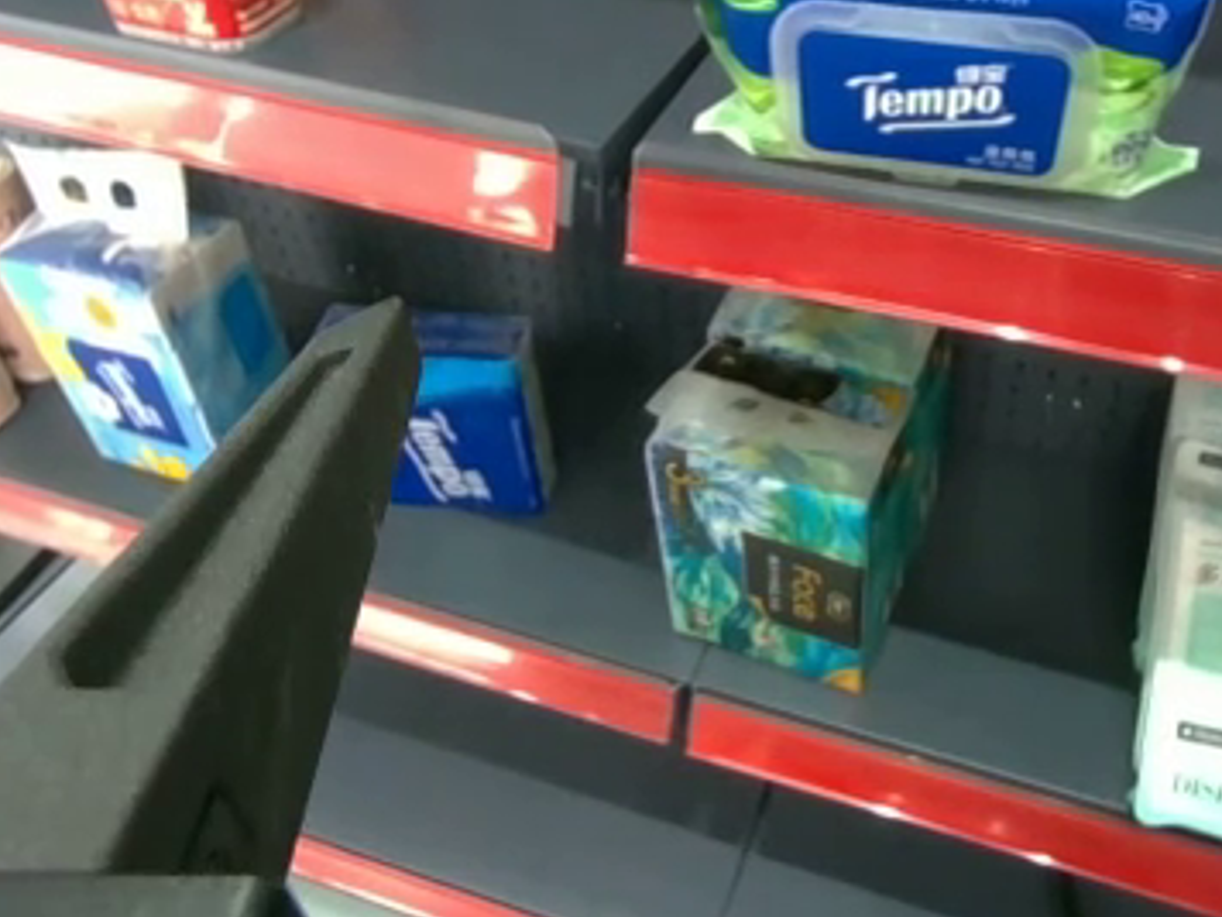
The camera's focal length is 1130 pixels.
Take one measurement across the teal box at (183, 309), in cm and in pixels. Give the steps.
Actual size: about 15.3 cm
Endpoints: (59, 377), (252, 272)
Size in pixels = sqrt((252 - 59)^2 + (377 - 272)^2) = 220 px
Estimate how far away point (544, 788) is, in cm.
97.6
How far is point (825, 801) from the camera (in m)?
0.964
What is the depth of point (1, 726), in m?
0.074
